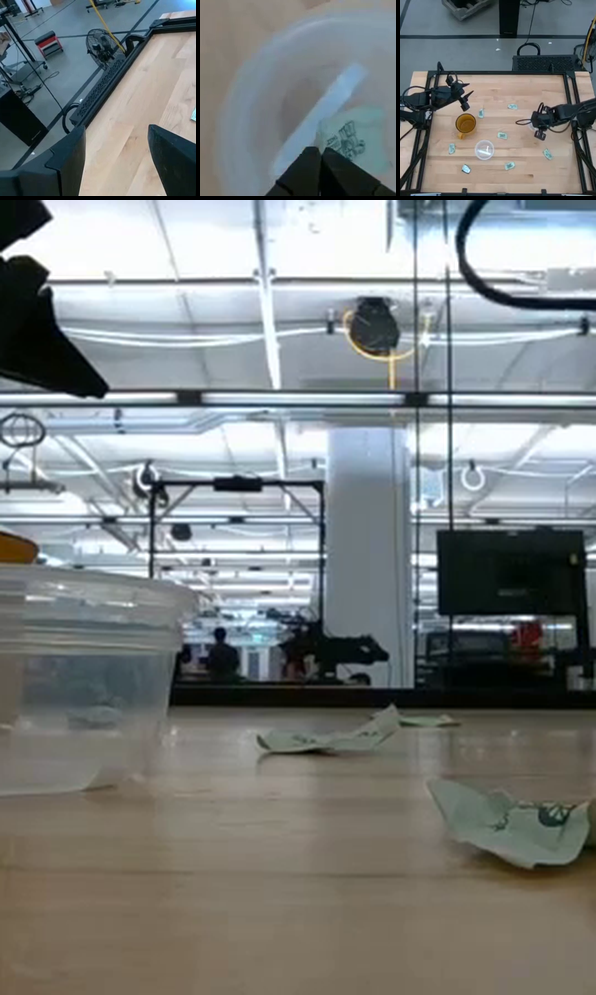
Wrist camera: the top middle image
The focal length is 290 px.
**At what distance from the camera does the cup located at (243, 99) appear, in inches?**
That's 6.8 in.

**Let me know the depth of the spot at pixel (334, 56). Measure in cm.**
17.2 cm or so.

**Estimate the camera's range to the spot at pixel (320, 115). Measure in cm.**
I'd say 17.1 cm.

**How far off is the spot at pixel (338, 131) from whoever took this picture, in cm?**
It's roughly 17.0 cm from the lens.

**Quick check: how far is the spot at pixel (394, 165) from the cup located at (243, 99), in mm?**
Around 98 mm.

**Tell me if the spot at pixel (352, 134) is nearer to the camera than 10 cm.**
No.

